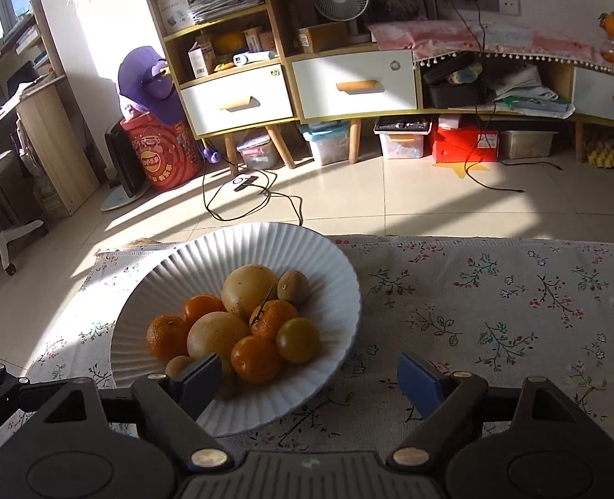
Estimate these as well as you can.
<question>What's the distance to the surface at (87, 130) from the camera position?</question>
<answer>approximately 1.455 m</answer>
<question>the depth at the surface at (461, 77)?</question>
<answer>approximately 0.805 m</answer>
<question>In this picture, how far from the camera is the surface at (270, 394)?</question>
<answer>approximately 0.196 m</answer>
<question>Which lies at the greater depth: the surface at (366, 31) or the surface at (219, 172)?</question>
<answer>the surface at (219, 172)</answer>
